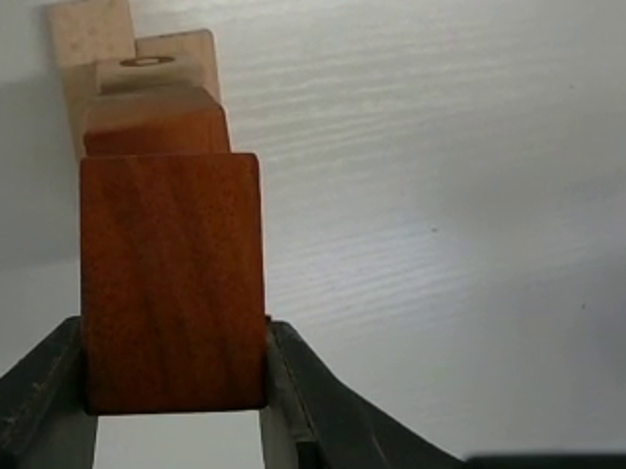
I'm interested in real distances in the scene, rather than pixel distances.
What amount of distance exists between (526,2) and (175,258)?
19.6 cm

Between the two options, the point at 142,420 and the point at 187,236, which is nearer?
the point at 187,236

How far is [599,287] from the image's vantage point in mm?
323

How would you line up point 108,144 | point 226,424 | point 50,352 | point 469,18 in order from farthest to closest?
point 226,424
point 469,18
point 108,144
point 50,352

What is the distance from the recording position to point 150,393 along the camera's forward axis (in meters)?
0.12

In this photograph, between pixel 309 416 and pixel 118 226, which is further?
pixel 118 226

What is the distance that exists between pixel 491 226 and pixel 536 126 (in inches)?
1.57

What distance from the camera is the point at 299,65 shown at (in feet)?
0.86

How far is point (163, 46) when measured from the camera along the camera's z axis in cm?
23.7

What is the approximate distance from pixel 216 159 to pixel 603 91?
0.686 feet

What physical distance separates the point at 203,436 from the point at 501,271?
0.436 feet

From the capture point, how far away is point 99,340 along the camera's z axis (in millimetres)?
124

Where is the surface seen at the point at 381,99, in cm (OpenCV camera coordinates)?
(2.3, -4.7, 27.4)

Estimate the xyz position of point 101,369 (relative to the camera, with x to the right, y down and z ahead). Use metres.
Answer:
(-0.035, 0.022, 0.124)

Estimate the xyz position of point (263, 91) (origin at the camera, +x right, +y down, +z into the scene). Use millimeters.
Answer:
(-17, -49, 262)

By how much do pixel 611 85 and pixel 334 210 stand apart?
11.0cm

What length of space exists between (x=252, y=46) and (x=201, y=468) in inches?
6.53

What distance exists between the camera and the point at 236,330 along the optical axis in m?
0.13

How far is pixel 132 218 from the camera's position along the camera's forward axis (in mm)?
125

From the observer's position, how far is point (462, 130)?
0.28 meters

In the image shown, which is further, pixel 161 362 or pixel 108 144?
pixel 108 144

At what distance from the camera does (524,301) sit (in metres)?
0.32

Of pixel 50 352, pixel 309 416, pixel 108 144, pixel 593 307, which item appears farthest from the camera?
pixel 593 307
